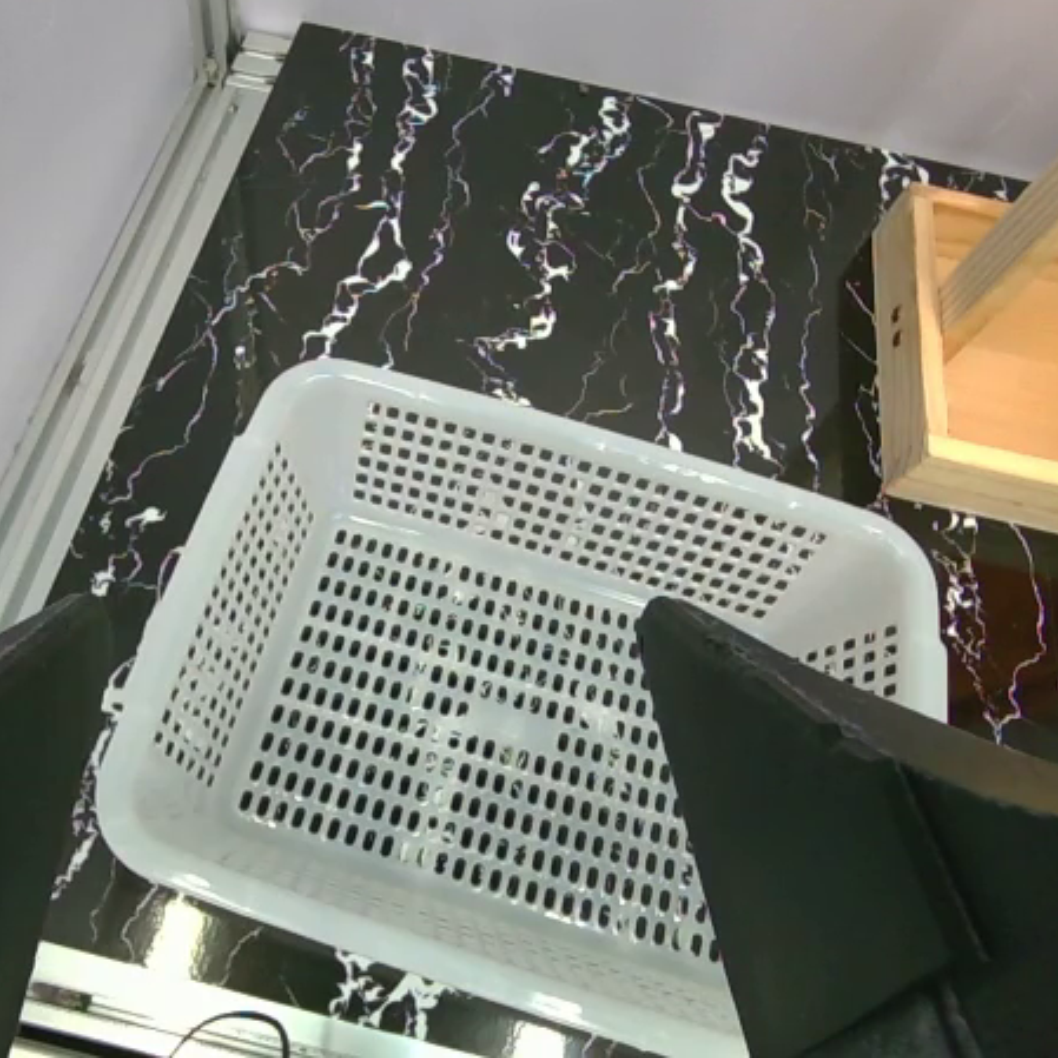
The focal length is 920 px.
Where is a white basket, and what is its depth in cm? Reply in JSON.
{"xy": [387, 750], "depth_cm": 48.9}
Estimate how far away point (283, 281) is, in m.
0.638
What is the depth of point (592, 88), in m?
0.755
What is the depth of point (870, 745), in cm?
8.5
